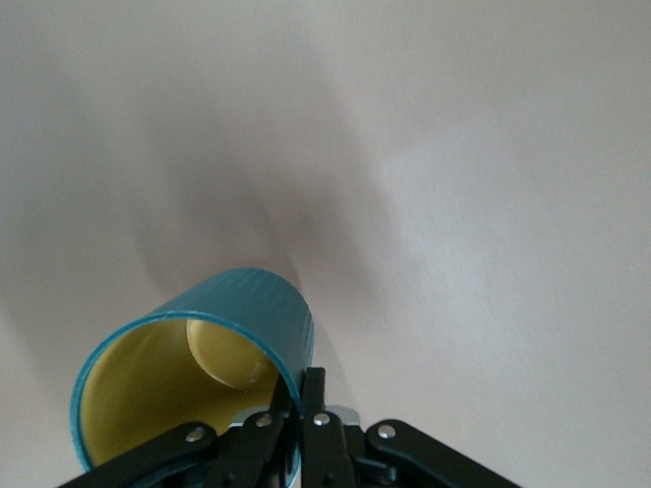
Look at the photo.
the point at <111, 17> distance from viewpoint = 24.7 cm
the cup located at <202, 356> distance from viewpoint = 21.9 cm
